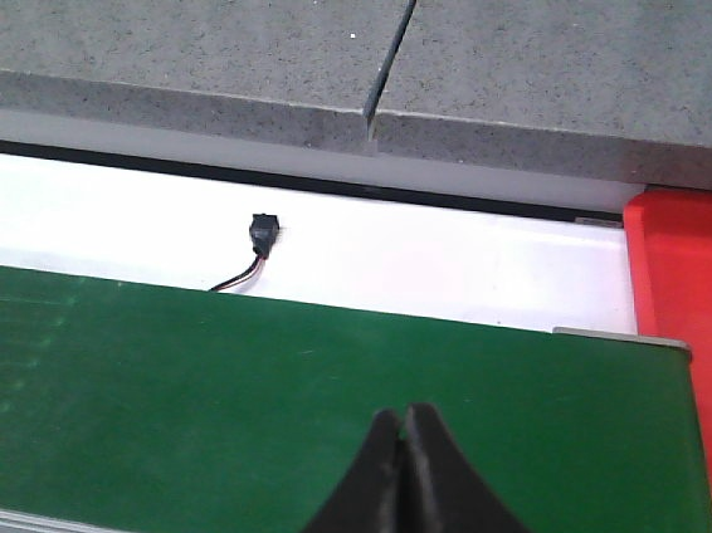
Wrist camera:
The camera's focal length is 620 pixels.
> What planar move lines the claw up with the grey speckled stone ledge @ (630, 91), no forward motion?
Approximately 6.8 inches right and 1.7 inches up.
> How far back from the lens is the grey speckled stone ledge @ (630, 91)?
I'd say 19.0 inches.
